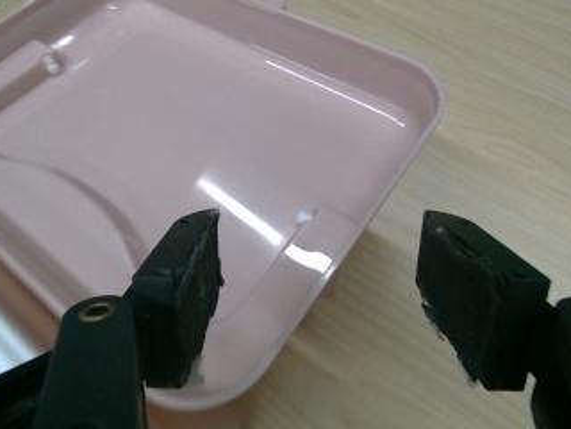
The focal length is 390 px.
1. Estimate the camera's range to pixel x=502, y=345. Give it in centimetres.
~7.2 centimetres
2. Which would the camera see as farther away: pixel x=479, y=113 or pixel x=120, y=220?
pixel x=479, y=113
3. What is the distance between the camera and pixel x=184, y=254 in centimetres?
~7.8 centimetres
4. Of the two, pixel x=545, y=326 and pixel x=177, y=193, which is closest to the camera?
pixel x=545, y=326
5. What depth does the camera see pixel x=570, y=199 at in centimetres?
~22.9 centimetres
